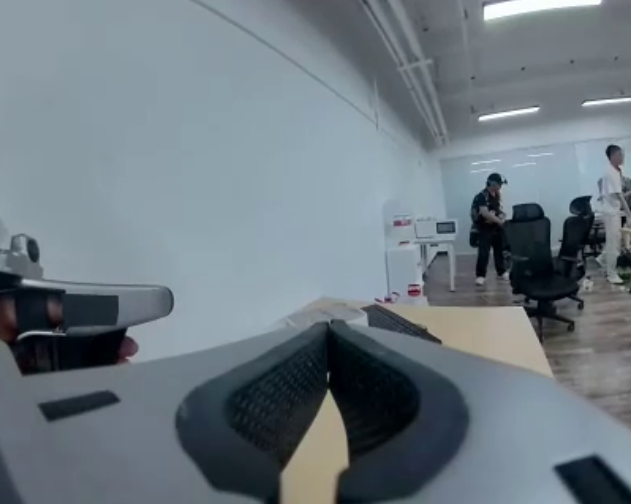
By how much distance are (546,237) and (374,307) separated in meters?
1.973

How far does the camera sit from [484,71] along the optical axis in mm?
2928

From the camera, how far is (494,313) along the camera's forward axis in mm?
826

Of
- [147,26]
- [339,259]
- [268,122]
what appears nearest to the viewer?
[147,26]

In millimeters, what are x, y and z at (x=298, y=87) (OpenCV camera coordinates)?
(-113, -920, 1144)

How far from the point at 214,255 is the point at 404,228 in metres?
1.788

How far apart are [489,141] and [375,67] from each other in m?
3.307

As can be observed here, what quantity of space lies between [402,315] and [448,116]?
5.119 meters

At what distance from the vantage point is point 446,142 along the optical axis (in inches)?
169.93

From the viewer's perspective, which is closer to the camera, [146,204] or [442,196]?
[146,204]

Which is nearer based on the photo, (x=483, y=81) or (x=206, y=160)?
(x=206, y=160)

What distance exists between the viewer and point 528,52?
2.134 meters

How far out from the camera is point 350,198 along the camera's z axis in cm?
165.8

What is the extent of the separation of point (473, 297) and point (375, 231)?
175.3 centimetres

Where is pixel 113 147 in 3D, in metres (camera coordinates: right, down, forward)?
(-0.569, -0.259, 0.513)

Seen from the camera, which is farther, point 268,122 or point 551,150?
point 551,150

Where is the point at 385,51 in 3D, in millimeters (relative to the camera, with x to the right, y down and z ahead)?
(876, -2542, 2293)

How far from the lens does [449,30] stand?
206.6 centimetres

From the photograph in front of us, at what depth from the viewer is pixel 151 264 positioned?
0.644 meters

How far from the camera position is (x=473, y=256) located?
4551 millimetres

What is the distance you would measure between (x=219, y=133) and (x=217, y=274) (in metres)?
0.519

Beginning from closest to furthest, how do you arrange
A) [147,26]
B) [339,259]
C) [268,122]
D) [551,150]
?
[147,26] → [268,122] → [339,259] → [551,150]

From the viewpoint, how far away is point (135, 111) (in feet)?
1.771
